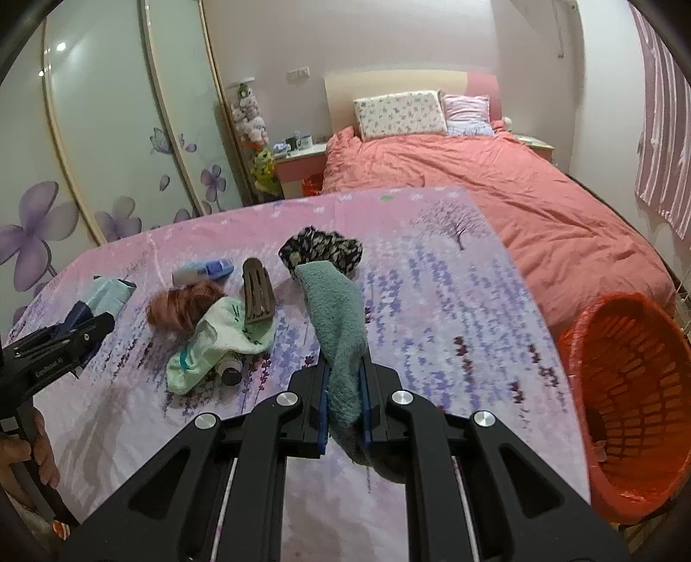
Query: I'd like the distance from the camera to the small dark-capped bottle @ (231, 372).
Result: 19.0 cm.
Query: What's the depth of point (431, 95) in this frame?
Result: 159.8 cm.
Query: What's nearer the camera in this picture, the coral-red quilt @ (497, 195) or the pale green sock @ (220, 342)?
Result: The pale green sock.
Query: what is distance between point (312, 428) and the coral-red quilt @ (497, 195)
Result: 115.3 cm.
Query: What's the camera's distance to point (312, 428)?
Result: 6.9 cm.
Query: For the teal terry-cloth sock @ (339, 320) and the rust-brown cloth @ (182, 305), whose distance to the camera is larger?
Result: The rust-brown cloth.
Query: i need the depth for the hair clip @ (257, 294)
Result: 26.4 cm.
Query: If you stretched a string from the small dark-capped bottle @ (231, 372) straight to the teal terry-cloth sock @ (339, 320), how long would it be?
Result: 12.4 cm.
